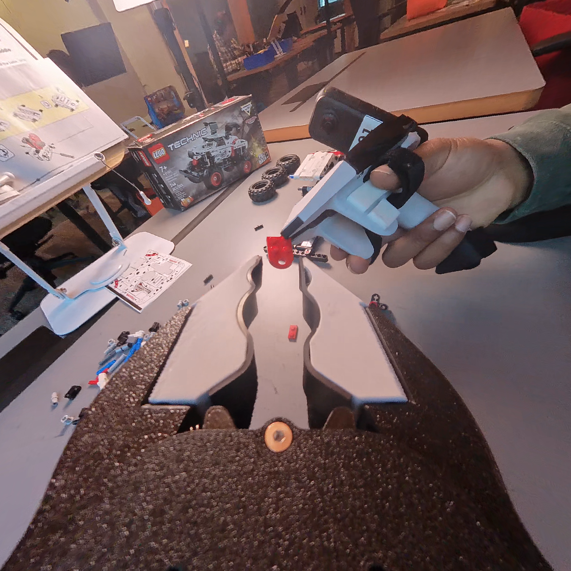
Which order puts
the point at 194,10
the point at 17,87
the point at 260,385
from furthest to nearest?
the point at 194,10 > the point at 17,87 > the point at 260,385

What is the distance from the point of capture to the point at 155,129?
1.71 meters

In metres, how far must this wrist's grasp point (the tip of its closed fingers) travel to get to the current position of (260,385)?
0.14

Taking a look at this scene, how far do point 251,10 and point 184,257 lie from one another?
4.52 metres

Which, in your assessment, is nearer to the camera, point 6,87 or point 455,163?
point 455,163

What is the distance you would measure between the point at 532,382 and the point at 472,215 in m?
0.13

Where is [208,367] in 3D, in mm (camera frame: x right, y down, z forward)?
(-23, 25, 72)

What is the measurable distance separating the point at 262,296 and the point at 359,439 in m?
0.26

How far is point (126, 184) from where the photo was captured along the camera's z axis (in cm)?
196.1

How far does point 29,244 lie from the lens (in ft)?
5.32

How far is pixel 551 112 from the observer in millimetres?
199

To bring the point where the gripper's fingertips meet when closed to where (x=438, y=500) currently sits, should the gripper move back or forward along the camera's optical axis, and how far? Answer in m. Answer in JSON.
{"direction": "back", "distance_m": 0.109}

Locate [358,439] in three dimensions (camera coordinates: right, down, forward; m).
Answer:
(0.016, 0.033, 0.052)

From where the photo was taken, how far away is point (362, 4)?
91.22 inches

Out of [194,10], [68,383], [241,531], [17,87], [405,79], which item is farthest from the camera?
[194,10]

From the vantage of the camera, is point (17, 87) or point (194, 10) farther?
point (194, 10)

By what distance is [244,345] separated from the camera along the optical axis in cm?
7.9

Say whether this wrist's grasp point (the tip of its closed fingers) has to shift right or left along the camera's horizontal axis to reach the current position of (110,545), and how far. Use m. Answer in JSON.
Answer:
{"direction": "left", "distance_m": 0.028}

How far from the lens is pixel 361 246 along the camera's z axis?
19.0 cm

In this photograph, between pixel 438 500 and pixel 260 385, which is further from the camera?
pixel 260 385

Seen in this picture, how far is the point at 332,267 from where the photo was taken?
0.31 meters

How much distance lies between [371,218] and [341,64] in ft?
4.75

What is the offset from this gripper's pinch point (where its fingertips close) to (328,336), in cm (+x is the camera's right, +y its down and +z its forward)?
(1.5, 3.2, -6.9)

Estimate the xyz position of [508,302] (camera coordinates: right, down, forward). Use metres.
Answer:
(0.207, 0.016, 0.222)

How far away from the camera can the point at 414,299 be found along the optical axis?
0.25 m

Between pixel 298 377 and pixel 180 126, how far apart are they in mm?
528

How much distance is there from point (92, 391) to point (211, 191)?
0.45 m
